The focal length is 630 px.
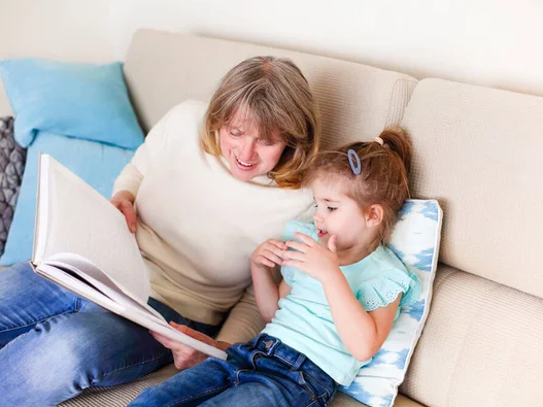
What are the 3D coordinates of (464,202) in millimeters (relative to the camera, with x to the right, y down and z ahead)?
(411, -2, 1344)

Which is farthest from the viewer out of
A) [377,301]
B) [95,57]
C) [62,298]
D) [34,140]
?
[95,57]

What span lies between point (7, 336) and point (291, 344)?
0.64 m

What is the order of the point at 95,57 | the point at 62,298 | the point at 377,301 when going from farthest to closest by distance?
the point at 95,57, the point at 62,298, the point at 377,301

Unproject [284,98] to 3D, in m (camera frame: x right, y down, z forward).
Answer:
(0.03, -0.23, 1.39)

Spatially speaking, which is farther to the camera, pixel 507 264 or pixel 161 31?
pixel 161 31

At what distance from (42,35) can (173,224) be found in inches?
46.8

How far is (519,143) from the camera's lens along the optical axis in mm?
1271

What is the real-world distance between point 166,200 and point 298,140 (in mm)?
388

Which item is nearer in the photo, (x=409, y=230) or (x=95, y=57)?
(x=409, y=230)

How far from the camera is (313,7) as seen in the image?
73.9 inches

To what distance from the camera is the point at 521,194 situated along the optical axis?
1.26 m

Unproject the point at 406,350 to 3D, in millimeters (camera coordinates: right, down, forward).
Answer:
(291, 317, 1359)

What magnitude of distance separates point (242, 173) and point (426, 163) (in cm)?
42

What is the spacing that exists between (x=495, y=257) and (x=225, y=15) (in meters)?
1.31

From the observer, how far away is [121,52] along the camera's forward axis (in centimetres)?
260

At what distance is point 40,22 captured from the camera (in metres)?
2.34

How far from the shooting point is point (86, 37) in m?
2.50

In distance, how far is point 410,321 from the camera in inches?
54.2

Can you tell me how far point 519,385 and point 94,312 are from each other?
91 cm

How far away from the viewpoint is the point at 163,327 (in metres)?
1.19

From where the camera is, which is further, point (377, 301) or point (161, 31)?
point (161, 31)

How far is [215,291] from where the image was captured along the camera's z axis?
1621 millimetres
